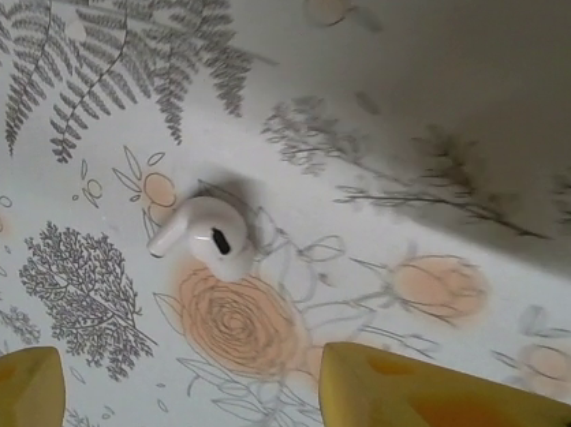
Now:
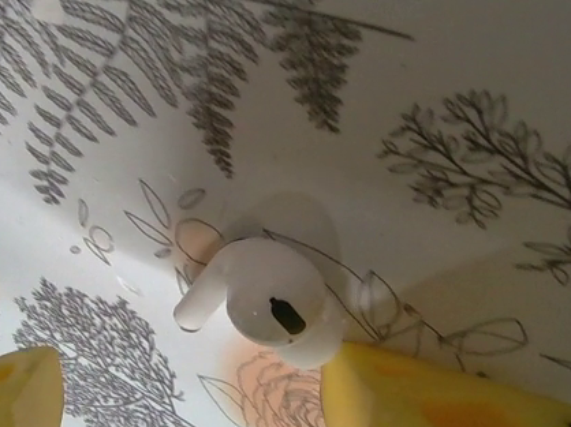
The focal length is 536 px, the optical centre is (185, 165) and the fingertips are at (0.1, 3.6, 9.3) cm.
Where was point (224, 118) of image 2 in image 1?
[178, 106]
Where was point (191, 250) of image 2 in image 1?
[154, 195]
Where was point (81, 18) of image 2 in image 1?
[96, 39]
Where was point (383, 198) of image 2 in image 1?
[264, 158]
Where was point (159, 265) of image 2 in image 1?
[131, 207]
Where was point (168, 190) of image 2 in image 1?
[142, 153]
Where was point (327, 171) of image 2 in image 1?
[234, 141]
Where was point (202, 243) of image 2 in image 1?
[161, 190]
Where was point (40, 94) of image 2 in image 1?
[64, 86]
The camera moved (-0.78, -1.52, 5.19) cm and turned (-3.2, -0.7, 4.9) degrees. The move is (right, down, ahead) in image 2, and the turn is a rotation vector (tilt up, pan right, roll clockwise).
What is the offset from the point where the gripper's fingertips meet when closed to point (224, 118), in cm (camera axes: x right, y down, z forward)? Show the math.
Match in image 1: (178, 106)
Lens distortion: small
Corrected for the turn = (178, 106) rotated by (3.2, 0.7, -4.9) degrees = (178, 76)
Parallax in x = 178 - 224 = -46 px
Pixels from centre = 178 - 185 = -7 px
Depth = (focal length · move right - pixels from centre · move ahead) / parallax = (536 · (-0.78) - (-7) · 5.19) / (-46) = (-418.08 - (-36.33)) / (-46) = -381.75 / (-46) = 8.3 cm
Right of the camera = (x - centre x) · depth / focal length = (224 - 185) · 8.3 / 536 = 0.6 cm
Down from the camera = (y - centre y) · depth / focal length = (118 - 165) · 8.3 / 536 = -0.7 cm
From the fingertips = (right, down, depth) - fingertips = (0.6, -0.7, 8.3) - (0.1, 3.6, 9.3) = (0.5, -4.3, -1.0) cm
Between the fingers? no
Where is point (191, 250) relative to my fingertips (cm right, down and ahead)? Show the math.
Match in image 1: (154, 195)
Lens distortion: small
Corrected for the turn = (154, 195) rotated by (3.2, 0.7, -4.9) degrees = (162, 167)
Parallax in y = 167 - 250 = -83 px
Pixels from centre = 167 - 165 = 2 px
Depth = (focal length · move down - pixels from centre · move ahead) / parallax = (536 · (-1.52) - 2 · 5.19) / (-83) = (-814.72 - 10.38) / (-83) = -825.1 / (-83) = 9.9 cm
Right of the camera = (x - centre x) · depth / focal length = (191 - 185) · 9.9 / 536 = 0.1 cm
Down from the camera = (y - centre y) · depth / focal length = (250 - 165) · 9.9 / 536 = 1.6 cm
From the fingertips = (right, down, depth) - fingertips = (0.1, 1.6, 9.9) - (0.1, 3.6, 9.3) = (0.0, -2.0, 0.6) cm
Between the fingers? maybe
